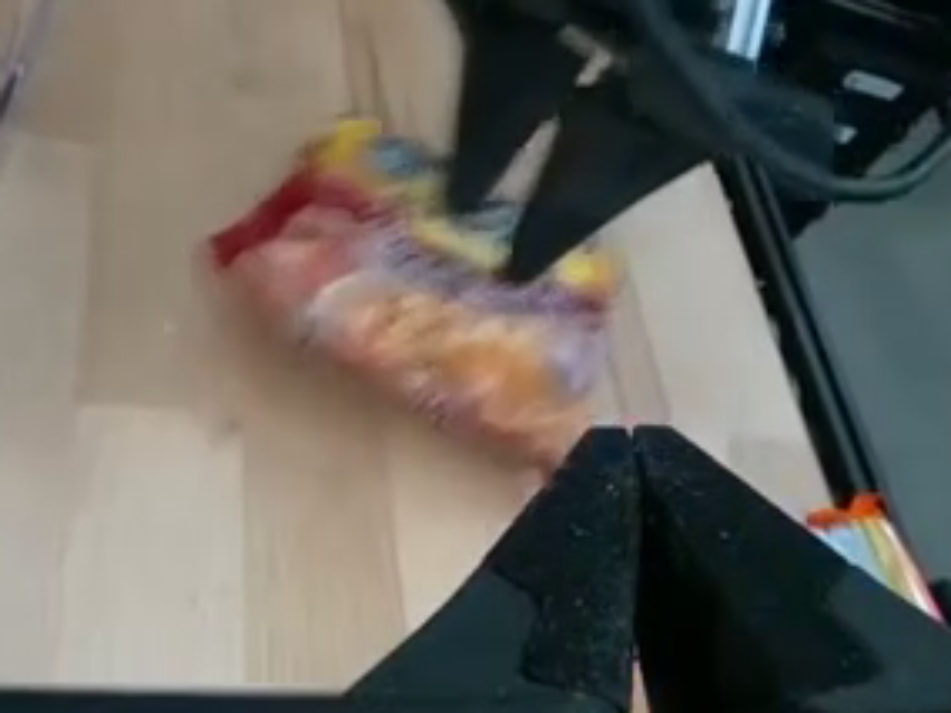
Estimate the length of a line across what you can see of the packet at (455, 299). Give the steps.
True size ≈ 12.7 cm
Edges: (269, 195), (596, 378)
Apparent size = √((596 − 269)² + (378 − 195)²) = 375 px
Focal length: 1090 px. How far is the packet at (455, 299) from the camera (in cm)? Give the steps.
Depth = focal length × true size ÷ apparent size = 1090 × 12.7 ÷ 375 = 36.9 cm
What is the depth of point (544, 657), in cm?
6.1
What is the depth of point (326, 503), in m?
0.333
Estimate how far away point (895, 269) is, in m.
2.273
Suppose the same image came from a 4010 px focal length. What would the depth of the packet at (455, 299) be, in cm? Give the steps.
Depth = focal length × true size ÷ apparent size = 4010 × 12.7 ÷ 375 = 135.8 cm
